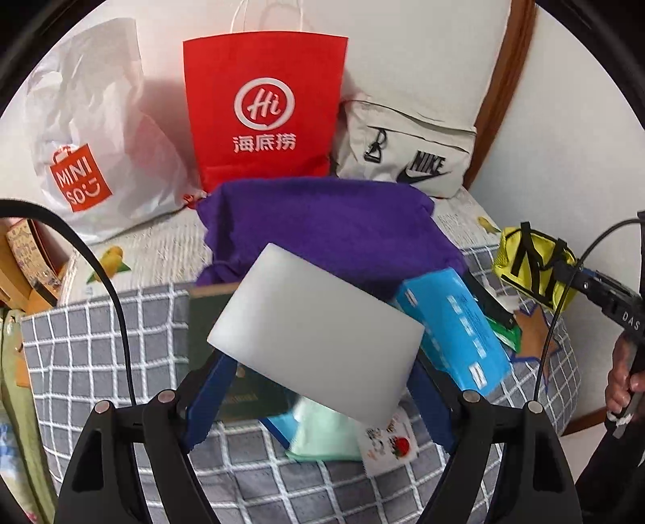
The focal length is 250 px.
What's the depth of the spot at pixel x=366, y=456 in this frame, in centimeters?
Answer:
18.5
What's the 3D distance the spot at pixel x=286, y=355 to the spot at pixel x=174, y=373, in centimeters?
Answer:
19.0
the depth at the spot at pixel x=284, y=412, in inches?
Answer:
6.5
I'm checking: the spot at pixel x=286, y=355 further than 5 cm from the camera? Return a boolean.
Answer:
True
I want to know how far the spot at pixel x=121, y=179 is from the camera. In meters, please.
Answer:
0.225
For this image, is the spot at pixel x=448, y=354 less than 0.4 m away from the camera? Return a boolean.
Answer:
True
